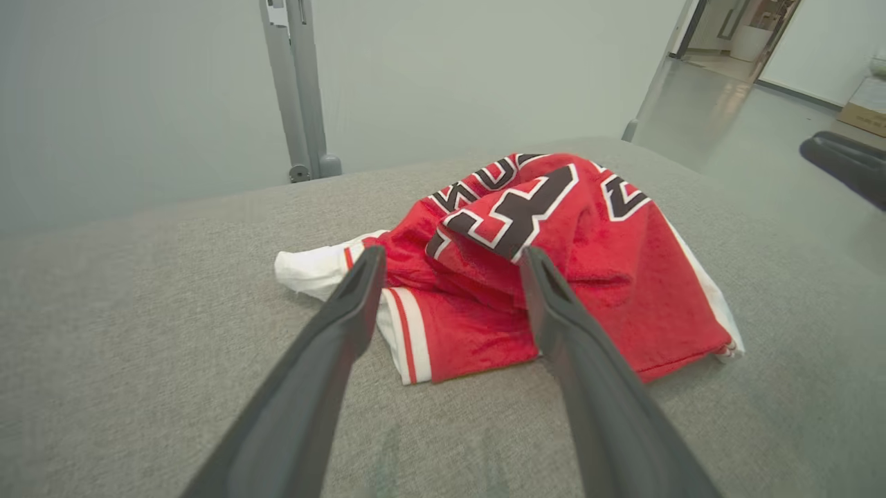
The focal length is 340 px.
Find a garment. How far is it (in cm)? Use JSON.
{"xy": [545, 201], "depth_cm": 16.6}
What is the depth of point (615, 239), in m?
0.17
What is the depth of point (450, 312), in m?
0.20
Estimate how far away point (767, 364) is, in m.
0.23
